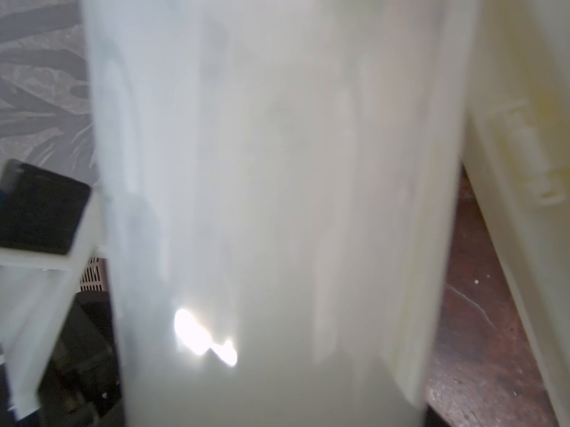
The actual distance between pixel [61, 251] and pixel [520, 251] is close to 0.225 m.
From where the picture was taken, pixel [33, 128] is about 0.313 m away.
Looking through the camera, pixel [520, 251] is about 0.137 m away.
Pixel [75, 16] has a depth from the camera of 0.316 m.
